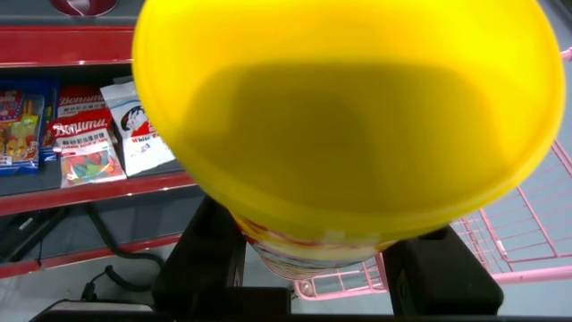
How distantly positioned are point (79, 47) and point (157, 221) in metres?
0.807

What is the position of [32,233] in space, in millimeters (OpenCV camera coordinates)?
(-782, 216, 909)

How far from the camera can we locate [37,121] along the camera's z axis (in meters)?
0.655

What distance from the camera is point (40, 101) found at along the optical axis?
0.675m

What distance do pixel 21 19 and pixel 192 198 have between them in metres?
0.820

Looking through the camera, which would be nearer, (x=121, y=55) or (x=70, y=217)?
(x=121, y=55)

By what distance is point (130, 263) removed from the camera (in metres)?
0.999

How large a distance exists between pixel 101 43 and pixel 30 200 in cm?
51.1

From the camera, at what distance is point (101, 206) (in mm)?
1012

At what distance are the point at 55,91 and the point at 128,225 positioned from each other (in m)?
0.487

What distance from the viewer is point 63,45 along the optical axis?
12.38 inches

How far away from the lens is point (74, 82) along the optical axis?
73.8cm

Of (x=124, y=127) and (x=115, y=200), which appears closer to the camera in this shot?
(x=124, y=127)

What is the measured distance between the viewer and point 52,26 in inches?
11.95

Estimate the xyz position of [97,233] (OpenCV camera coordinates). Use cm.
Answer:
(-62.3, 23.3, 97.5)

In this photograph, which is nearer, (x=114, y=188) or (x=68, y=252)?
(x=114, y=188)

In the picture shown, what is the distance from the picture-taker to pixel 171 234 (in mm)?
1017
